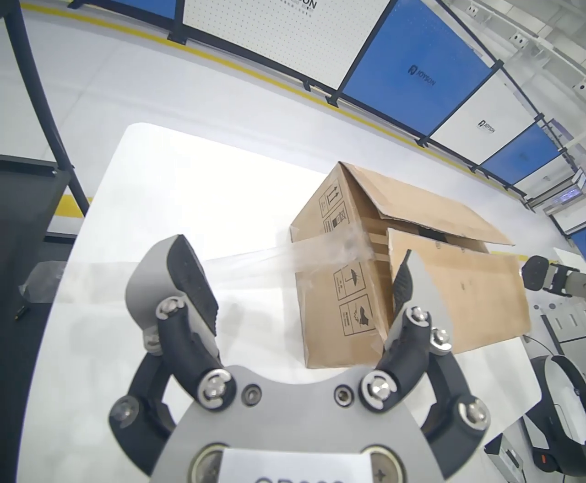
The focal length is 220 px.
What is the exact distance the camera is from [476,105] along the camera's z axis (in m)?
2.56

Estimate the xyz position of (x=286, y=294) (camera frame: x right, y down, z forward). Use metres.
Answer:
(-0.016, 0.083, 0.344)

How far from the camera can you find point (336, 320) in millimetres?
255

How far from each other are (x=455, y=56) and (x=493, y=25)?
88.7 centimetres

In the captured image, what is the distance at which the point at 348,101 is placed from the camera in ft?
7.90

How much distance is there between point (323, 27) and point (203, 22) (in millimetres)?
999

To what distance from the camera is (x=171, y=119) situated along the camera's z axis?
1.24 metres

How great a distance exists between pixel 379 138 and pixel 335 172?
256.4 cm

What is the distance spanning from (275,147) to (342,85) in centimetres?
134.3

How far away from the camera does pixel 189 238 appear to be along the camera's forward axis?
0.32 meters

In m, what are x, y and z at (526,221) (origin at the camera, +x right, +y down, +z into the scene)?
(4.328, -0.382, 3.828)

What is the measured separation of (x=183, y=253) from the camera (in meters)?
0.10

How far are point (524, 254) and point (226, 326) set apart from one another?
13.550ft

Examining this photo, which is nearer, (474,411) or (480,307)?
(474,411)

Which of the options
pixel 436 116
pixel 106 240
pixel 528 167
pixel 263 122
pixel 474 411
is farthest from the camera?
pixel 528 167

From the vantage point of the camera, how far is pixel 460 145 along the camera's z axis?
314.6 centimetres

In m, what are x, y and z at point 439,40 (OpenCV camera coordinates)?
(1.363, -1.942, 1.918)

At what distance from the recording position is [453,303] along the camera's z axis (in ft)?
0.77

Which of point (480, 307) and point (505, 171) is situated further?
point (505, 171)

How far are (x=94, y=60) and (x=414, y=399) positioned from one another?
2.14 metres

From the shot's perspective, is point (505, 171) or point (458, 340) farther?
point (505, 171)

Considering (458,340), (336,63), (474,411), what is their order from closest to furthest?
(474,411)
(458,340)
(336,63)

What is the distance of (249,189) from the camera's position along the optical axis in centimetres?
41.6
